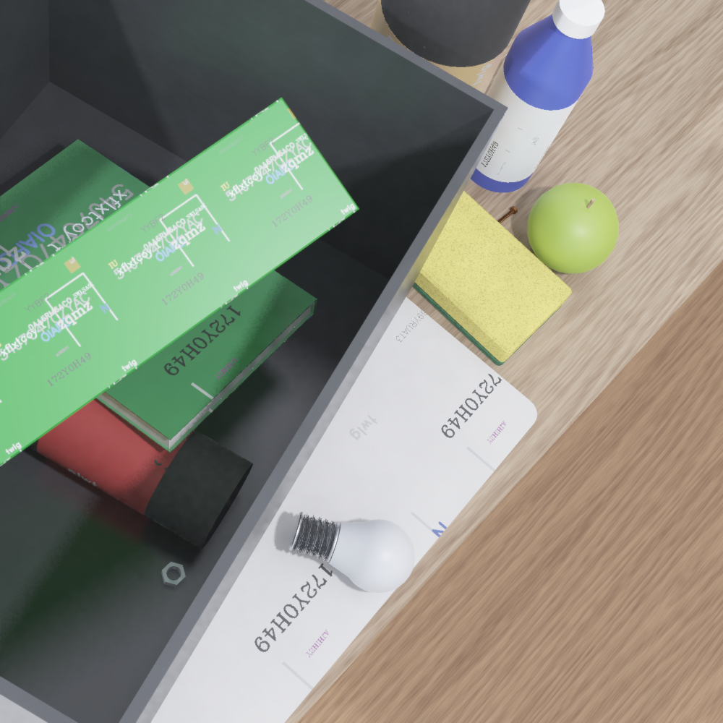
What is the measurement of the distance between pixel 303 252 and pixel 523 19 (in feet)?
0.957

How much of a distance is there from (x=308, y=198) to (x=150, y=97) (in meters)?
0.322

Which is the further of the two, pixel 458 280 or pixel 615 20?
pixel 615 20

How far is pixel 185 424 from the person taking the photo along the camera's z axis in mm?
743

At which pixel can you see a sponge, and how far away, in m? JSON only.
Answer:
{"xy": [489, 283], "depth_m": 0.904}

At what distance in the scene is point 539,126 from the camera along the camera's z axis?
2.915 ft

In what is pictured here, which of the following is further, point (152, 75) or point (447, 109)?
point (152, 75)

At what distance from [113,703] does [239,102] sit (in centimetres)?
37.6

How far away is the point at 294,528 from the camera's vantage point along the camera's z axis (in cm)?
81.0

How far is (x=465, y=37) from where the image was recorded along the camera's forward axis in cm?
78.2

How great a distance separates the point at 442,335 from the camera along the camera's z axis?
0.906 meters

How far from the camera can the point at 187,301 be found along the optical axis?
0.578 metres

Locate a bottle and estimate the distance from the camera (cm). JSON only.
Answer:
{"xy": [538, 92], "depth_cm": 85.6}

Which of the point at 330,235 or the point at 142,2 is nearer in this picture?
the point at 142,2

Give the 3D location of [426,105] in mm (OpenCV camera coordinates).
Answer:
(37, -146, 742)

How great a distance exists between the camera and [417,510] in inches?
33.46

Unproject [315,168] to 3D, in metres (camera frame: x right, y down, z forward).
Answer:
(-0.021, -0.088, 0.592)

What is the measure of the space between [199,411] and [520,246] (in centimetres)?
29.0

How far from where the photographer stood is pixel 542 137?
90.3cm
